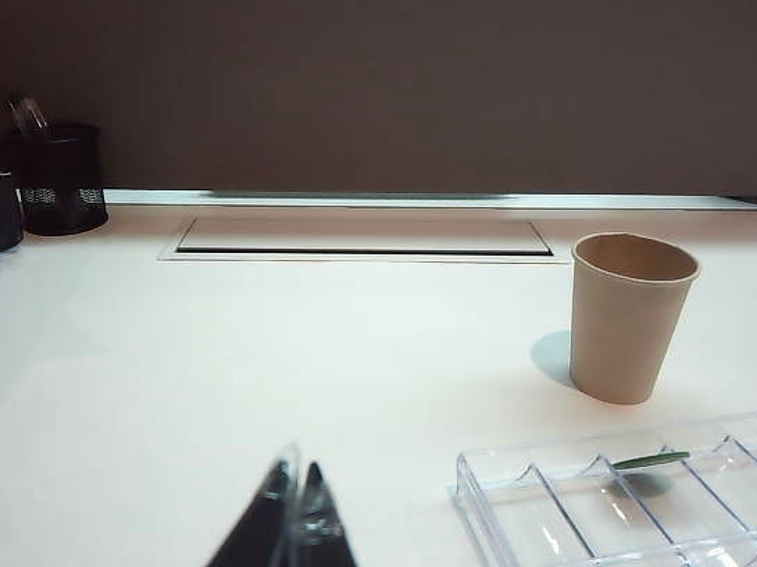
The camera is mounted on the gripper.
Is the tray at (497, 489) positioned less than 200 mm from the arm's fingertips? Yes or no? no
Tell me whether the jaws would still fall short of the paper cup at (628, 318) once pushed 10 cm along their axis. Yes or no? yes
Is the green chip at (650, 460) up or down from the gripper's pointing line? down
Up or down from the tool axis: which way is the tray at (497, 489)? down
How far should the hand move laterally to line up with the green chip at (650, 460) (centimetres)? 15.5 right
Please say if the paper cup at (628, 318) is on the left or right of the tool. right
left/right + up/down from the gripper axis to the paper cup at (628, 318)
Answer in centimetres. 16.6 right, 14.3 down
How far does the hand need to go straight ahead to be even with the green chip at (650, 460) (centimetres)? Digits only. 16.0
